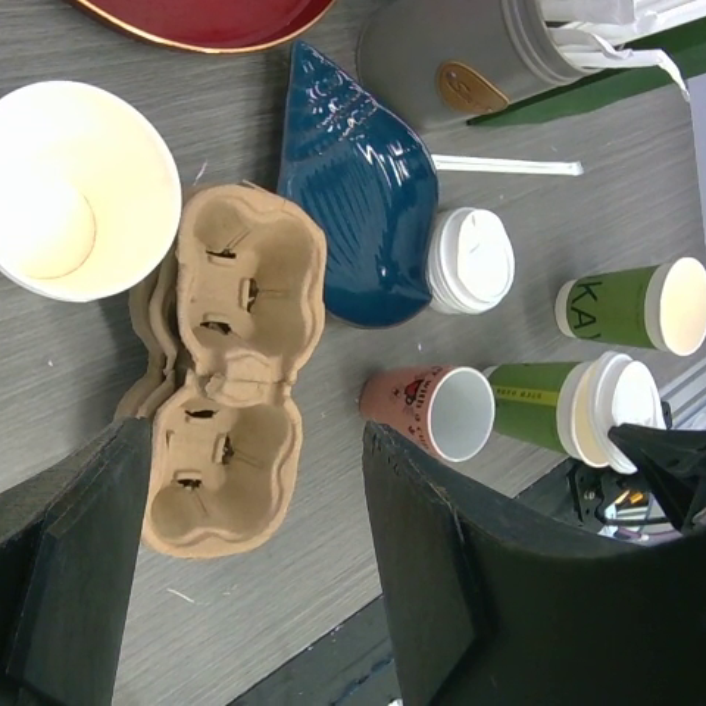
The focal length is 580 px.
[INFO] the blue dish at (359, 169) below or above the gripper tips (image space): above
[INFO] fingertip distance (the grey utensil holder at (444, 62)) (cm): 34.9
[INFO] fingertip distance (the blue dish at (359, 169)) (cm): 33.7
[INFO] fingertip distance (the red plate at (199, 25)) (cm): 33.7
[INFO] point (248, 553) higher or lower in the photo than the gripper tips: lower
